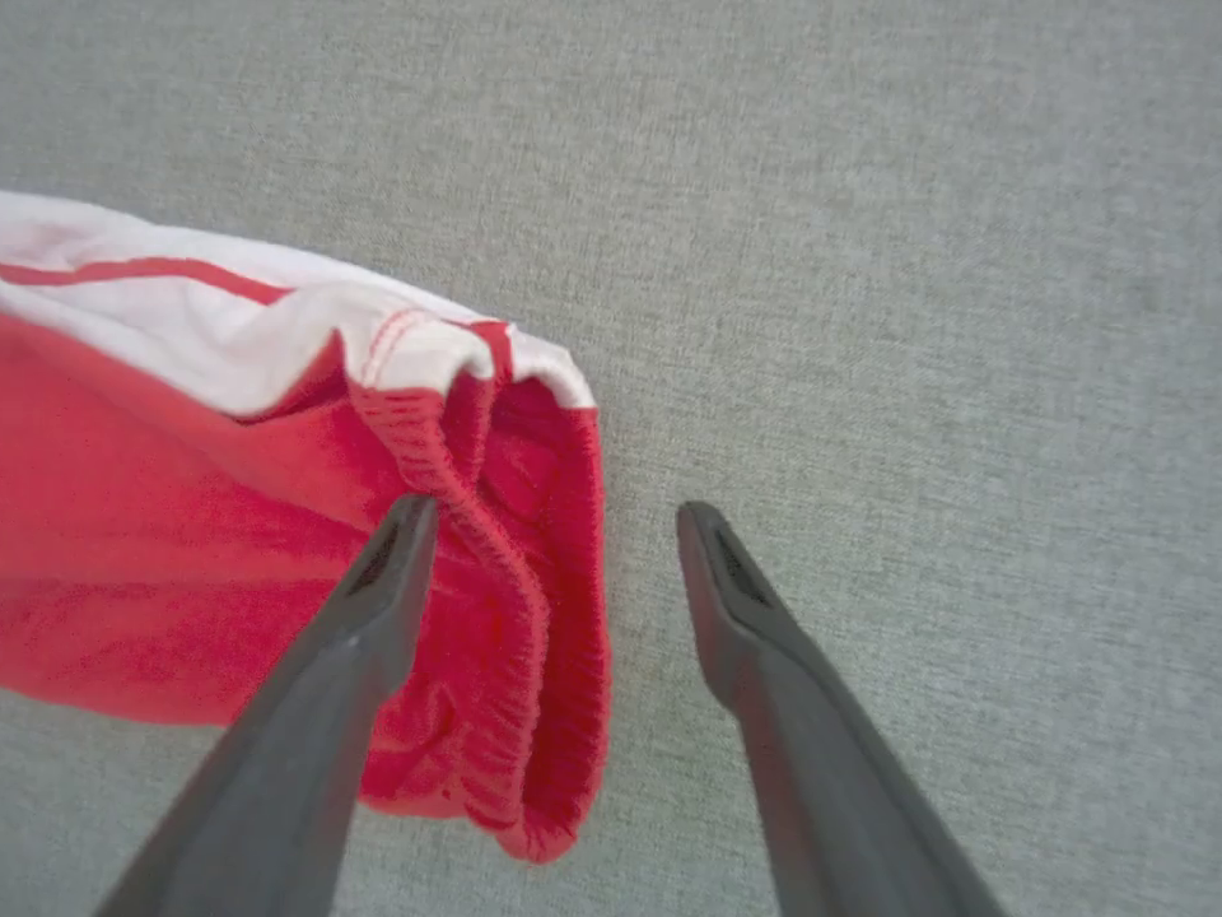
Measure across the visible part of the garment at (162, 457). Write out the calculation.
True span ≈ 12.2 cm
Edges: (101, 712), (217, 234)
Span in pixels = √((217 - 101)² + (712 - 234)²) = 492 px
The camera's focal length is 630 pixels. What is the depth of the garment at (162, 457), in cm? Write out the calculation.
Distance from the camera = focal length × true span / span in pixels = 630 × 12.2 / 492 = 15.6 cm
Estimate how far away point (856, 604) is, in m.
0.13
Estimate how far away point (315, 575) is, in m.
0.14
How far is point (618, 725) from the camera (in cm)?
13.9
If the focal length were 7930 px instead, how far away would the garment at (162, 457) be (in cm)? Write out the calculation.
Distance from the camera = focal length × true span / span in pixels = 7930 × 12.2 / 492 = 196.6 cm
